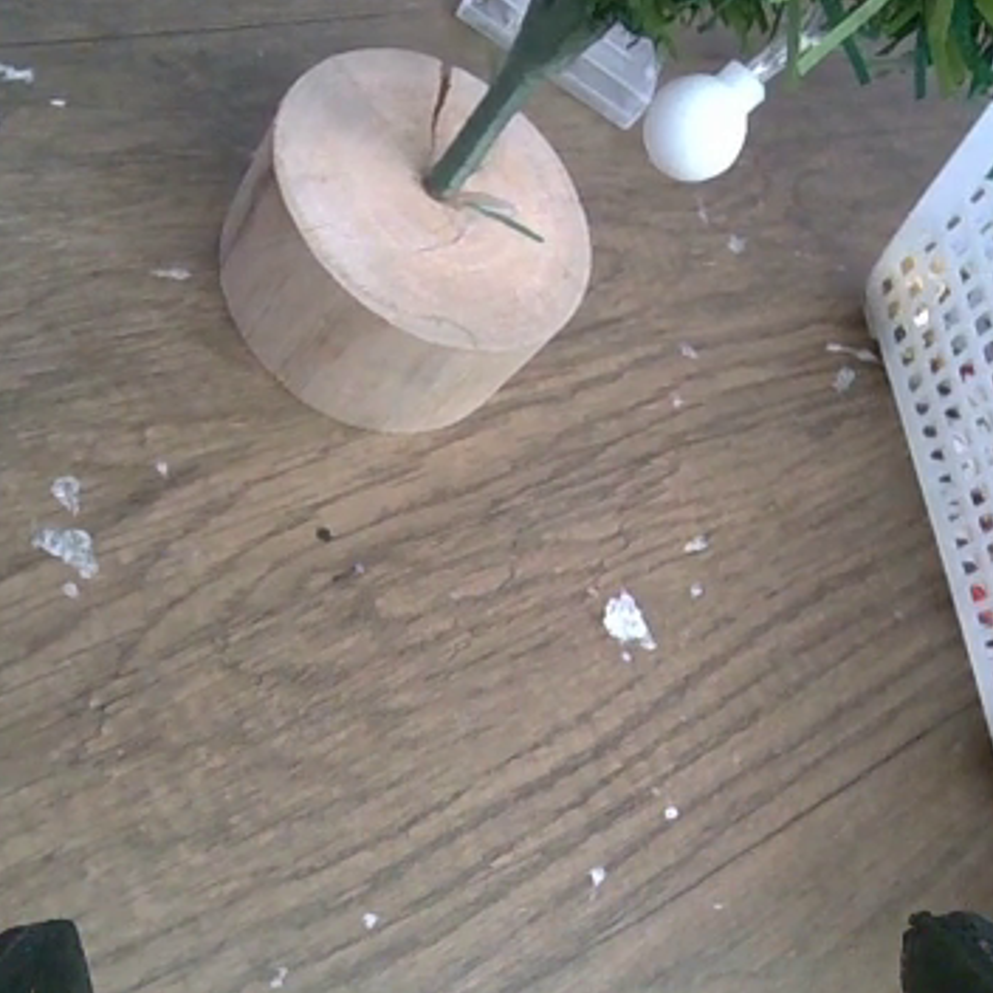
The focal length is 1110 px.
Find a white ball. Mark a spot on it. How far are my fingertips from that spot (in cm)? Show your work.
Where the fingertips would meet: at (495, 985), depth ≈ 9.5 cm
White ball: at (692, 133), depth ≈ 16.5 cm
Ahead = object depth − fingertip depth = 16.5 − 9.5 = 7.0 cm
Right of the fingertips ≈ 3.0 cm
Down from the fingertips ≈ -10.2 cm
Total distance = √(ahead² + right² + down²) = √(7.0² + 3.0² + (-10.2)²) = 12.7 cm
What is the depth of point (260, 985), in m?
0.254
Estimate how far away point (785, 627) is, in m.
0.373
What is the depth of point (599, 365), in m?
0.370
